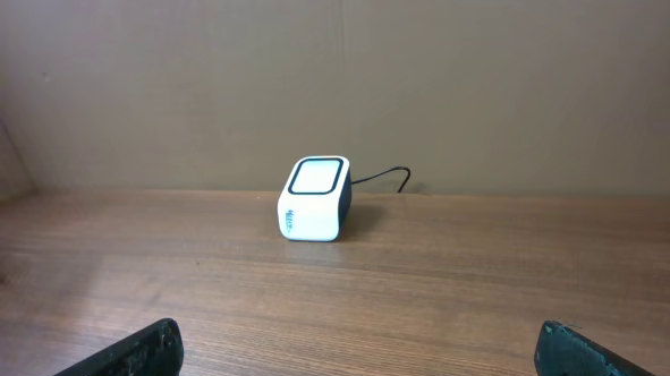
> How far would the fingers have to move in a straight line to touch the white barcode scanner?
42.0 cm in a straight line.
